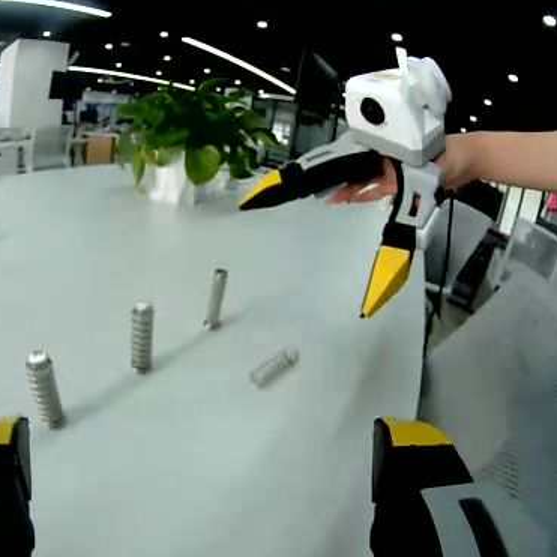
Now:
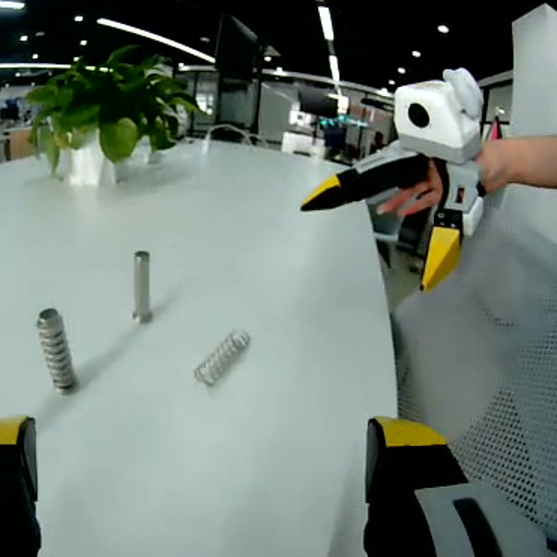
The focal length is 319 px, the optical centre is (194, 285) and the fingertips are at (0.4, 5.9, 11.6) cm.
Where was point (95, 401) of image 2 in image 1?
[160, 389]
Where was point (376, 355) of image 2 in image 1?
[404, 387]
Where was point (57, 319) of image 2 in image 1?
[151, 310]
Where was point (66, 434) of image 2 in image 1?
[131, 414]
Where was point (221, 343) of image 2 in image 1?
[275, 354]
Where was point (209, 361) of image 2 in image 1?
[263, 367]
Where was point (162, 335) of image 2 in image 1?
[227, 342]
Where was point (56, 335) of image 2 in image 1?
[146, 323]
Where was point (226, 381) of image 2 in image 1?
[274, 387]
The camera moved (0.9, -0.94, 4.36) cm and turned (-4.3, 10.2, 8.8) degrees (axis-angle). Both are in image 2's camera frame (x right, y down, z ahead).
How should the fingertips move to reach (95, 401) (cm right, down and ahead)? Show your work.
Same point in image 1: (160, 389)
Lens distortion: too large to triangulate
Depth ~ 18.0 cm
Right of the camera ~ -6.1 cm
Down from the camera ~ 7.2 cm
From the fingertips = (right, down, depth) - fingertips = (-6.1, 7.2, 18.0) - (0.4, 5.9, 11.6) = (-6.5, 1.3, 6.4) cm
Would closing now pinch that exact spot? no
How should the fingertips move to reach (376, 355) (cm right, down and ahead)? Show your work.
Same point in image 1: (404, 387)
Lens distortion: too large to triangulate
Depth ~ 23.1 cm
Right of the camera ~ 15.1 cm
Down from the camera ~ 5.8 cm
From the fingertips = (right, down, depth) - fingertips = (15.1, 5.8, 23.1) - (0.4, 5.9, 11.6) = (14.7, -0.1, 11.5) cm
Would closing now pinch that exact spot? no
